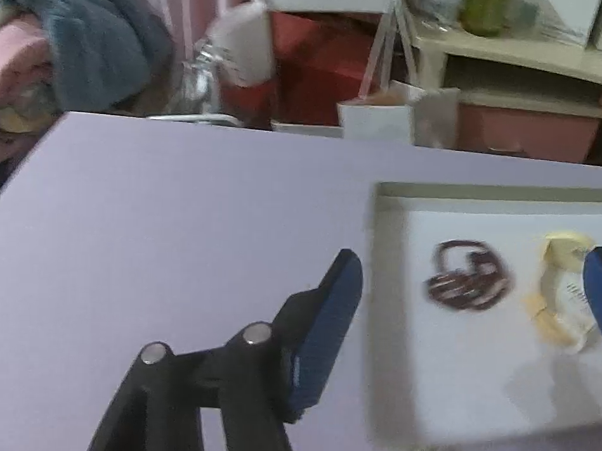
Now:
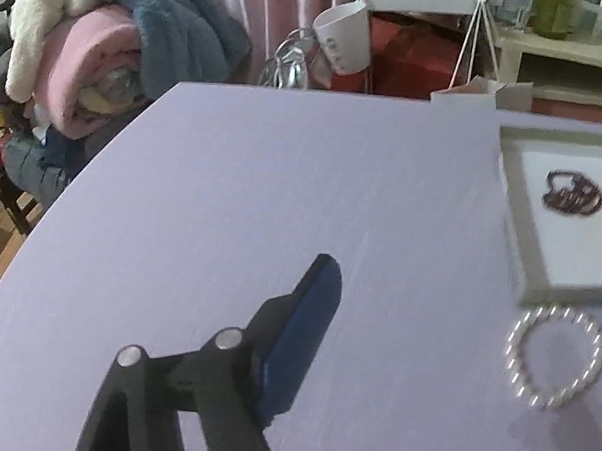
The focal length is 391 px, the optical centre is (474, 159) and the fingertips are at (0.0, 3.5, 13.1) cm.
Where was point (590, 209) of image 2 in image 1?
[487, 300]
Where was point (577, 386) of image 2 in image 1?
out of view
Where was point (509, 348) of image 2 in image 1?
out of view
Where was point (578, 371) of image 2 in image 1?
out of view
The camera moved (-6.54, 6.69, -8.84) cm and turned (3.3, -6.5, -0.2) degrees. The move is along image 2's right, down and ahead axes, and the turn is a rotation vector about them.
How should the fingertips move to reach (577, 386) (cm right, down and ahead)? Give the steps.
In image 1: out of view, so can't triangulate
Depth ≈ 20.1 cm
Right of the camera ≈ 6.2 cm
Down from the camera ≈ 13.7 cm
From the fingertips = (right, down, depth) - fingertips = (6.2, 13.7, 20.1) - (0.0, 3.5, 13.1) = (6.2, 10.2, 7.0) cm
Between the fingers? no
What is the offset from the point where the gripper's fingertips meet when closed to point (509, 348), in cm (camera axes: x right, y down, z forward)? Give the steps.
In image 1: out of view, so can't triangulate
Depth ≈ 22.1 cm
Right of the camera ≈ 2.2 cm
Down from the camera ≈ 11.7 cm
From the fingertips = (right, down, depth) - fingertips = (2.2, 11.7, 22.1) - (0.0, 3.5, 13.1) = (2.2, 8.2, 9.0) cm
Between the fingers? no
